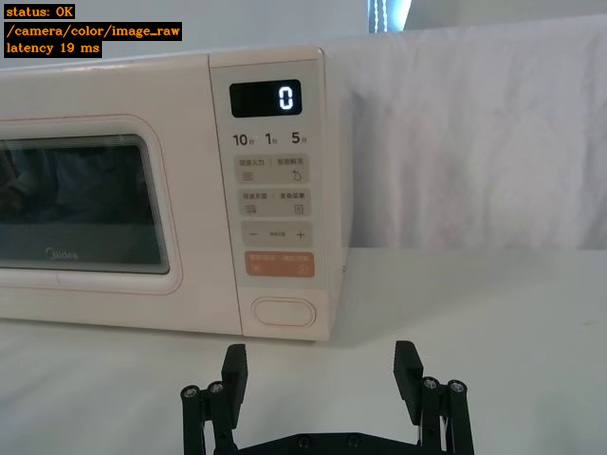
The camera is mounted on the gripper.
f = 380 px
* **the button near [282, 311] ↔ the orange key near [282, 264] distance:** 0.04 m
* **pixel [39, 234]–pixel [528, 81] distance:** 0.63 m
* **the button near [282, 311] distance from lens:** 0.32 m
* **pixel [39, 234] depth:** 0.35 m
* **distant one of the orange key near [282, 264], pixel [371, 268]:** pixel [371, 268]
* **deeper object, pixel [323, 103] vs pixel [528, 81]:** pixel [528, 81]
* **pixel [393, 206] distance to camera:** 0.60 m
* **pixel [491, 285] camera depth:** 0.43 m
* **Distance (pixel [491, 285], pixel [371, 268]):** 0.14 m
